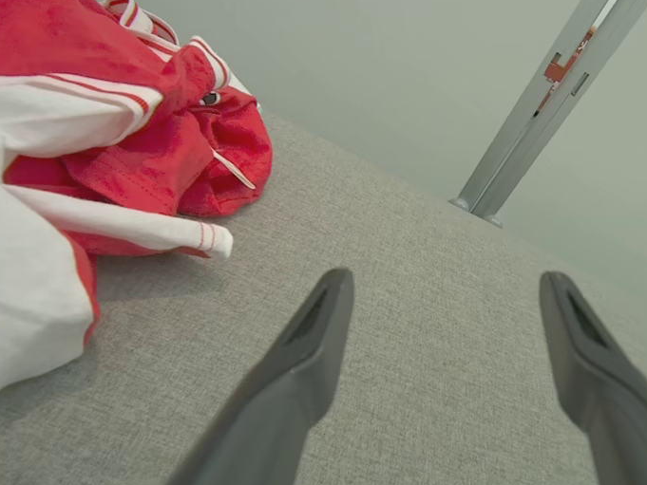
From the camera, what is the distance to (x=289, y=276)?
0.887 feet

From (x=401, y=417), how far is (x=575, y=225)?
2.060ft

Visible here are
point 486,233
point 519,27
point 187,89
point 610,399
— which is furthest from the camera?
point 519,27

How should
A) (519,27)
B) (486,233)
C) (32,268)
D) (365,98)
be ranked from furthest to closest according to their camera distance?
1. (365,98)
2. (519,27)
3. (486,233)
4. (32,268)

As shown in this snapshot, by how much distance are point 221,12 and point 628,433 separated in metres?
0.754

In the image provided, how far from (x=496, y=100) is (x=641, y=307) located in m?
0.368

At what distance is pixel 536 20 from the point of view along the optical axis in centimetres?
57.7

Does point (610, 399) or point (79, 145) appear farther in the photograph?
point (79, 145)

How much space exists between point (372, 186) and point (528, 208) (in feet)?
1.436

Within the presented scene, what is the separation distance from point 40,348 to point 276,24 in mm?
619

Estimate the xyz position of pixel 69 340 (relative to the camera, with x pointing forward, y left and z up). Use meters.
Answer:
(0.180, 0.086, -0.034)

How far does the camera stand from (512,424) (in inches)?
9.28

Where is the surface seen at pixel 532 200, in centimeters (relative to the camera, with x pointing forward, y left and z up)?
(70.7, -34.0, 7.1)

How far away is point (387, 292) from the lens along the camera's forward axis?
286 millimetres

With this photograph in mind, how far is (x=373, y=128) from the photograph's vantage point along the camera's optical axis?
2.371 feet

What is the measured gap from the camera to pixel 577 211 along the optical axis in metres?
0.692

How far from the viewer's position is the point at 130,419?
189 mm

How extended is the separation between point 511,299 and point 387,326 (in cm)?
12.3

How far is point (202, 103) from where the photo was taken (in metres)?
0.289

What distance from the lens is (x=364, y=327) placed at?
0.258m

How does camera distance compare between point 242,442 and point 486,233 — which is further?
point 486,233

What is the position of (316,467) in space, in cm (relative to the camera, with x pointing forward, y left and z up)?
(19.3, 0.2, -9.3)

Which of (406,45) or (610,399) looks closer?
(610,399)
